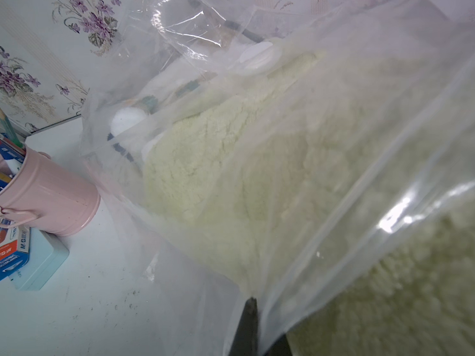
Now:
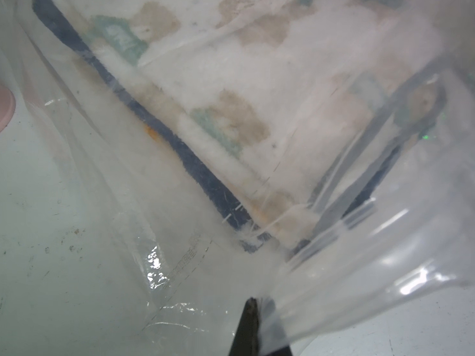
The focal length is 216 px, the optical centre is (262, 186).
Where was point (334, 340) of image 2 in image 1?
out of view
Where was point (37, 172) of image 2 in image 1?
[111, 247]
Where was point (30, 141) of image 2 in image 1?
[108, 224]
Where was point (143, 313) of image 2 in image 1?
out of view
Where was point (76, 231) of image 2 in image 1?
[134, 292]
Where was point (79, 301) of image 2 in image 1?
[134, 348]
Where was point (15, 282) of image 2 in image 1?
[97, 332]
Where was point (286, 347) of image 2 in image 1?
on the gripper
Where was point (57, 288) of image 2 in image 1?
[121, 338]
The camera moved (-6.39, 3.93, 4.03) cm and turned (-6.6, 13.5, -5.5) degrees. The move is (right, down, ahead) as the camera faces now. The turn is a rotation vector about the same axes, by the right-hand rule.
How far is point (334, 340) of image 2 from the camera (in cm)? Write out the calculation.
In image 1: out of view, so can't triangulate
Depth ≈ 18.9 cm
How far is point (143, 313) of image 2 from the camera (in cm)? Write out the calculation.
In image 1: out of view, so can't triangulate
Depth ≈ 18.7 cm
